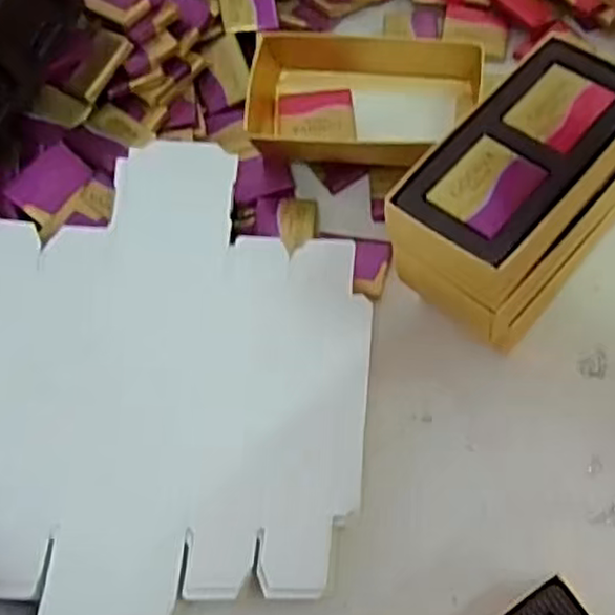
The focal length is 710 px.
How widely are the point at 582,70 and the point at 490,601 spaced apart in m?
0.229

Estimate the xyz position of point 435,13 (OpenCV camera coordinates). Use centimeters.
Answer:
(8.1, -17.7, 42.6)

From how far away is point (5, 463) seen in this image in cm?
32.9

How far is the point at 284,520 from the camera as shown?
29.7 cm

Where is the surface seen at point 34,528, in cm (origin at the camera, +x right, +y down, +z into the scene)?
(-11.0, 9.4, 31.8)

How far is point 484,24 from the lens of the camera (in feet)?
1.374

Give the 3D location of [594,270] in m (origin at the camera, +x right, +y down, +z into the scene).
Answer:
(0.149, -0.019, 0.343)

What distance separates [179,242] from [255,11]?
160mm

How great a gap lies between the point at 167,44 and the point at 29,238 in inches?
5.12

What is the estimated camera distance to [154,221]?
36.2 centimetres

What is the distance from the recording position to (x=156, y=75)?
1.331 feet

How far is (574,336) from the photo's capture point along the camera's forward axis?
32.9 cm

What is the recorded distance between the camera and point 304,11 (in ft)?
1.436

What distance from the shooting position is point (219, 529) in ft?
0.985

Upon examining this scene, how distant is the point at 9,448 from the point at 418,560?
7.19 inches

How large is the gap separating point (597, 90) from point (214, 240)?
187mm

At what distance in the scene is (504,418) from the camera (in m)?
0.318
